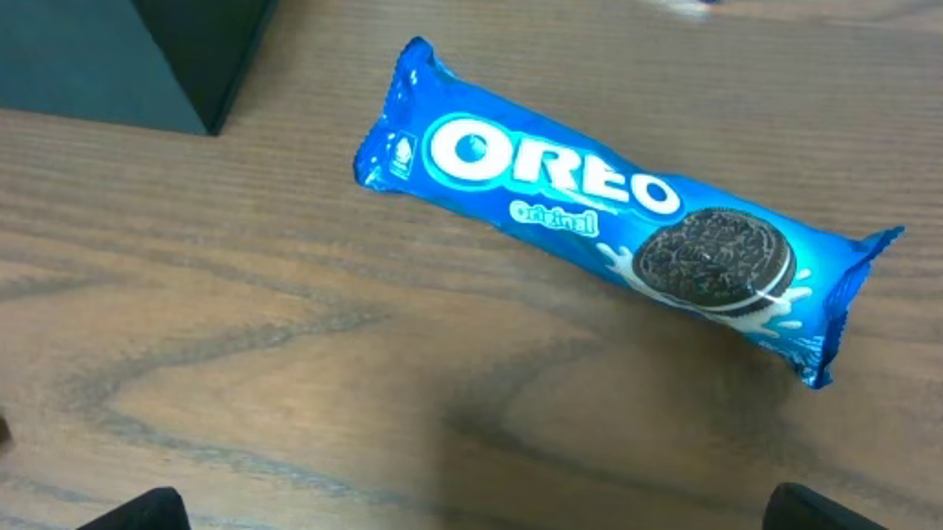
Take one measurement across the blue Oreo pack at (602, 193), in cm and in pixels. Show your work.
Real span ≈ 16.9 cm
Endpoints: (388, 97), (848, 303)
Apparent span = √((848 − 388)² + (303 − 97)²) = 504 px
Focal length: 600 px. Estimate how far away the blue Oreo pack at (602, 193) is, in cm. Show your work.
Depth = focal length × real span ÷ apparent span = 600 × 16.9 ÷ 504 = 20.1 cm
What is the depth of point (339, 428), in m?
0.205
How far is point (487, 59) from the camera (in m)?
0.272
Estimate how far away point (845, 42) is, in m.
0.276
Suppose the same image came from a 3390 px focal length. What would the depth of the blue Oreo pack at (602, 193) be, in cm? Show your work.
Depth = focal length × real span ÷ apparent span = 3390 × 16.9 ÷ 504 = 113.7 cm
